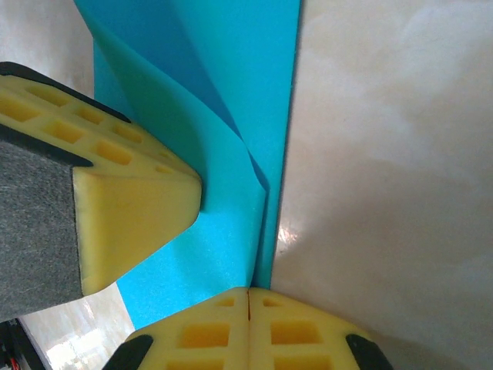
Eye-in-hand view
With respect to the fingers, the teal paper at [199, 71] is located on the left.
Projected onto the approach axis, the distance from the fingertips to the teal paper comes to 1.0 inches.
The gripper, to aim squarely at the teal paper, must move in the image up.
